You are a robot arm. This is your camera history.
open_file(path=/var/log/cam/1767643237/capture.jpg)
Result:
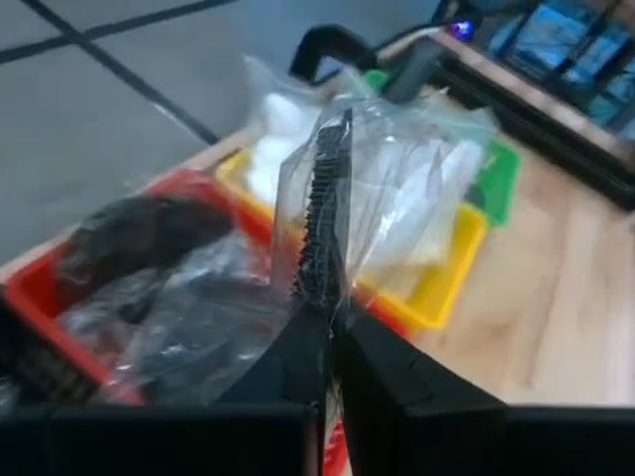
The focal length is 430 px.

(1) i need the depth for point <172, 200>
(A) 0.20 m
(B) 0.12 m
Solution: (A) 0.20 m
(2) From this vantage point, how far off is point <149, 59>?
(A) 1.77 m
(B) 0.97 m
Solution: (A) 1.77 m
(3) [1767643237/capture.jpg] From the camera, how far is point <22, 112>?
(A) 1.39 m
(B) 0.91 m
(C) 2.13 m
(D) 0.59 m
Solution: (A) 1.39 m
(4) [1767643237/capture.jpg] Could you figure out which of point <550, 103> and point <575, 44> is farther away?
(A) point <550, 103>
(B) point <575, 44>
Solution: (B) point <575, 44>
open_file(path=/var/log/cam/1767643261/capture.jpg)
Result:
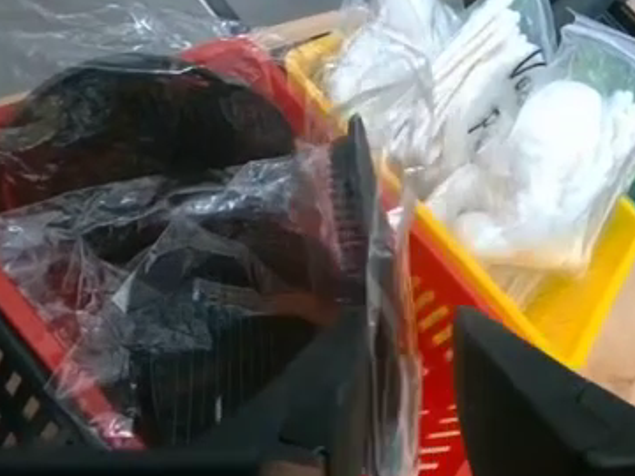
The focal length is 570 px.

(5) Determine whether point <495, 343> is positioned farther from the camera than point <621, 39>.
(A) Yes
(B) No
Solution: (B) No
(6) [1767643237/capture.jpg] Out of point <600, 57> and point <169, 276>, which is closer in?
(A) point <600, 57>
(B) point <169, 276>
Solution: (B) point <169, 276>
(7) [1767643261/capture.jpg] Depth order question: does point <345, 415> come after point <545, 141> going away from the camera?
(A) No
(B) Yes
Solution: (A) No
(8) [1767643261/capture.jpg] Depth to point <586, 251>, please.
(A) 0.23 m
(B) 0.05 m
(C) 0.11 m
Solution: (A) 0.23 m
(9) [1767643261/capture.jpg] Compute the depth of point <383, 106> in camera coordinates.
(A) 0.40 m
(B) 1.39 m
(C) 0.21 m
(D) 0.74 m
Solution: (C) 0.21 m
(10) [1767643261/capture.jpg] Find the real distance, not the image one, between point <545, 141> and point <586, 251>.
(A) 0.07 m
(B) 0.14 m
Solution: (A) 0.07 m
